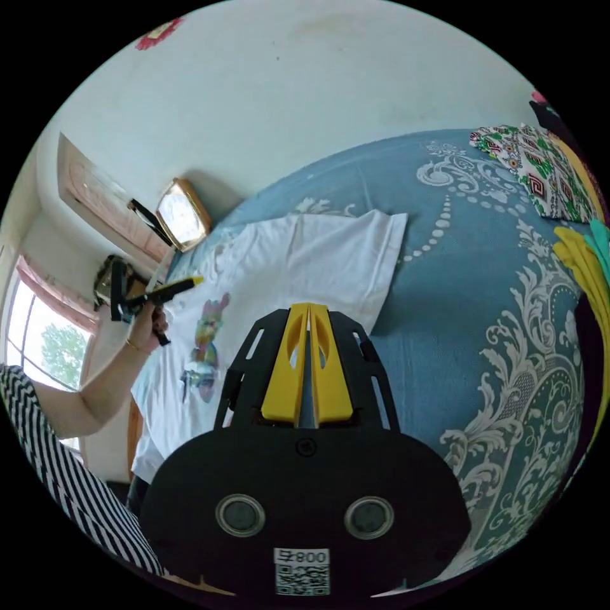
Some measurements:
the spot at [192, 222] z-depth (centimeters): 75
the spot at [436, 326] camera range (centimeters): 15
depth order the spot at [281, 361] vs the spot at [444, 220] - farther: spot at [444, 220]
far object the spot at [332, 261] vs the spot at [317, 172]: spot at [317, 172]
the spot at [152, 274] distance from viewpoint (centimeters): 162
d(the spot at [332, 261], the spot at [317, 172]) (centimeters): 41
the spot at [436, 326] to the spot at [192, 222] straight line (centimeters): 106
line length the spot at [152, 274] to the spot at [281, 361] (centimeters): 244
